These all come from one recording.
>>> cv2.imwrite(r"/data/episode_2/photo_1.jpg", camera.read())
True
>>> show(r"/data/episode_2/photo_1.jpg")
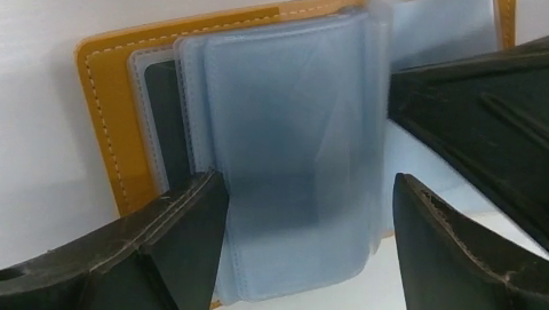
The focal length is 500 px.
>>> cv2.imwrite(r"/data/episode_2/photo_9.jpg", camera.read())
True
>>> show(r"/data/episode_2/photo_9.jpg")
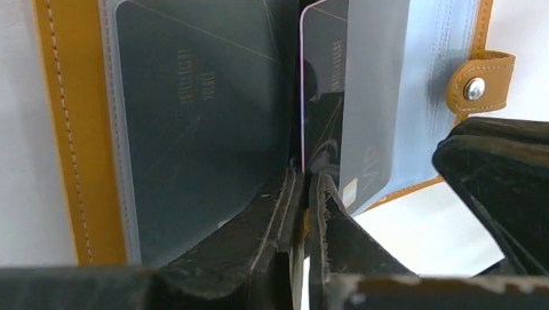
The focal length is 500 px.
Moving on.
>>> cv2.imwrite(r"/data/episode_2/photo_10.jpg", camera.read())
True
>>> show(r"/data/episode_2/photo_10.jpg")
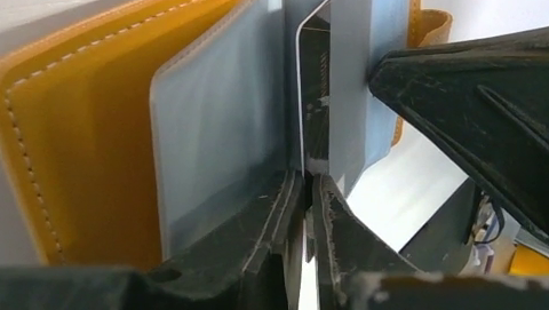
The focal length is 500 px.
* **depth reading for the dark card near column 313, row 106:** 14 centimeters
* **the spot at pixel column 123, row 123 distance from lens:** 10 centimeters
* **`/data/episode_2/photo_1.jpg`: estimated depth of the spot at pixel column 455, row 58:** 18 centimeters
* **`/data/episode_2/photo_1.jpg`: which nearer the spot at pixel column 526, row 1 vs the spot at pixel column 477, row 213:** the spot at pixel column 526, row 1
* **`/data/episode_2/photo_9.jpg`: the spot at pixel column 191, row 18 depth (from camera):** 12 centimeters
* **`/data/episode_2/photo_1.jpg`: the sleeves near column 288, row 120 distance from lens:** 15 centimeters
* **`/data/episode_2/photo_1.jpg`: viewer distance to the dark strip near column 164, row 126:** 15 centimeters
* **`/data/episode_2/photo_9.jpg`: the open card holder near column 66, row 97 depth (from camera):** 12 centimeters
